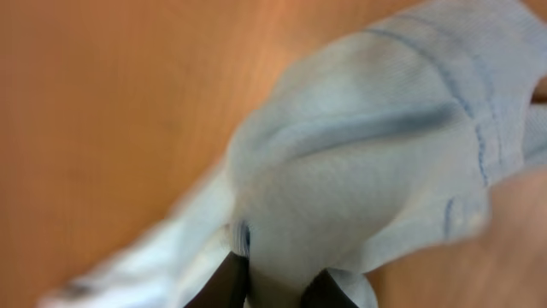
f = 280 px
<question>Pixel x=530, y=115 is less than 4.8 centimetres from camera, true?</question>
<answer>no</answer>
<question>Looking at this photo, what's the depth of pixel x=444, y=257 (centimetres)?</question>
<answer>14.0 centimetres</answer>
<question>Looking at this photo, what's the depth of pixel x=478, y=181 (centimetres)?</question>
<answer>12.7 centimetres</answer>
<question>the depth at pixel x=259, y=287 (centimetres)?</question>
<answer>7.6 centimetres</answer>
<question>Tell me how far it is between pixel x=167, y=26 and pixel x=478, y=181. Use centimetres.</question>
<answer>18.3 centimetres</answer>
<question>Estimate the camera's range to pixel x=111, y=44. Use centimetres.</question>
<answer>17.8 centimetres</answer>
